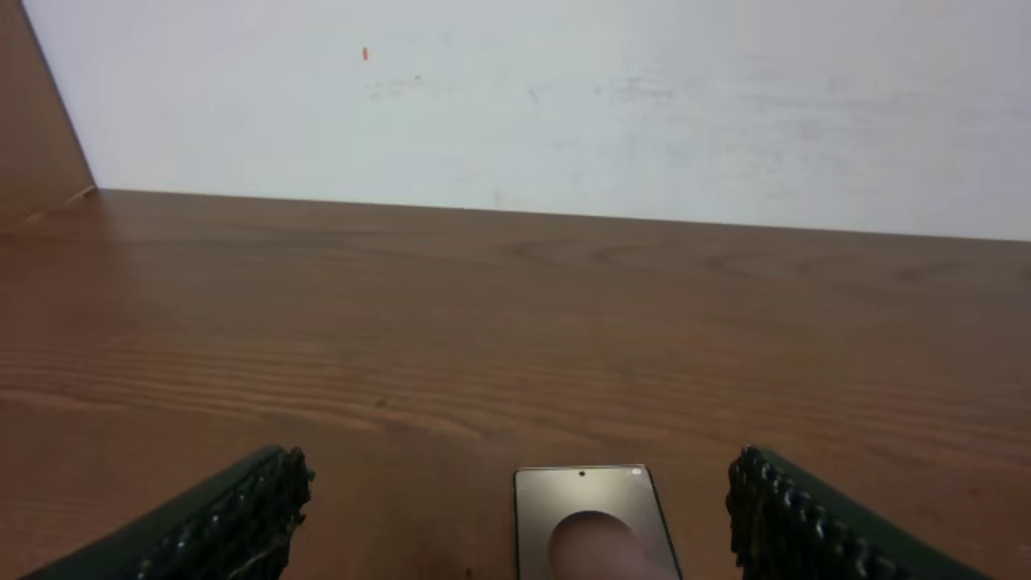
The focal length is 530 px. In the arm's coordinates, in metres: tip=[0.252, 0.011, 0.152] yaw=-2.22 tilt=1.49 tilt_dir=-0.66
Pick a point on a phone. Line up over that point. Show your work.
Phone: at (592, 537)
Spot straight below the gripper: below the image
Error right in the image ≈ 0.044 m
Error up in the image ≈ 0.096 m
Image right, in the arm's axes = (cos(yaw), sin(yaw)) = (cos(-2.22), sin(-2.22)) = (-0.605, -0.797)
Image up, in the arm's axes = (-sin(yaw), cos(yaw)) = (0.797, -0.605)
Move = error right × image right + error up × image up = 0.044 × (-0.605, -0.797) + 0.096 × (0.797, -0.605) = (0.050, -0.093) m
Target = tip + move = (0.252, 0.011) + (0.050, -0.093) = (0.302, -0.082) m
Distance to move = √(0.050² + (-0.093)²) = 0.106 m
Lined up before the move (within 0.02 m)? 0.106 ≥ 0.02, so no
